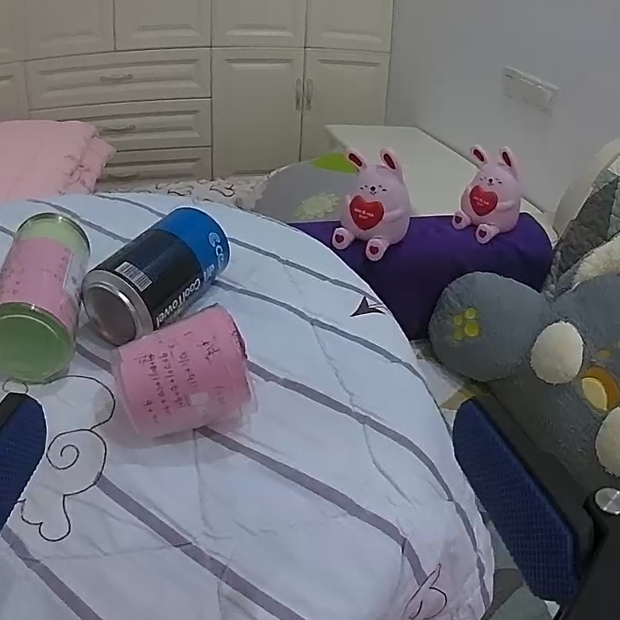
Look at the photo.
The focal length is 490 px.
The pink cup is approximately 67 mm in width.
